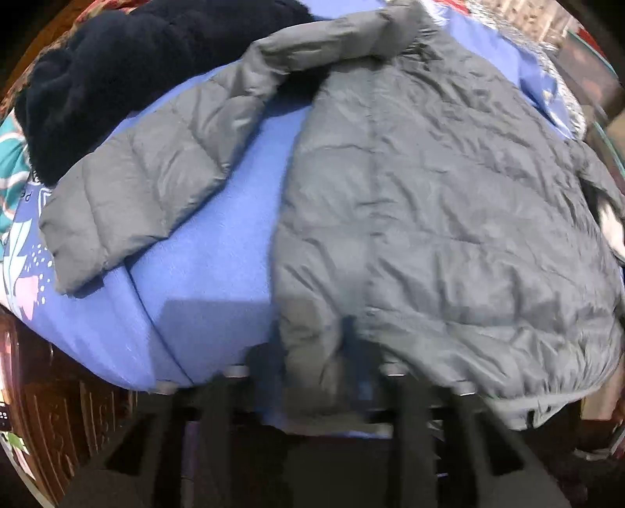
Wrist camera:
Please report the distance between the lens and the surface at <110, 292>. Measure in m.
About 0.113 m.
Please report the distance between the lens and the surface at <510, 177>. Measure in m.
About 0.149 m.
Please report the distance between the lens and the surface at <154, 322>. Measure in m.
About 0.114 m.
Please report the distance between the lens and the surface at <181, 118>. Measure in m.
About 0.162 m.
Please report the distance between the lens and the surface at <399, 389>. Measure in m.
About 0.067 m.
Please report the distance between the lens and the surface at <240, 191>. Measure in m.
About 0.142 m.
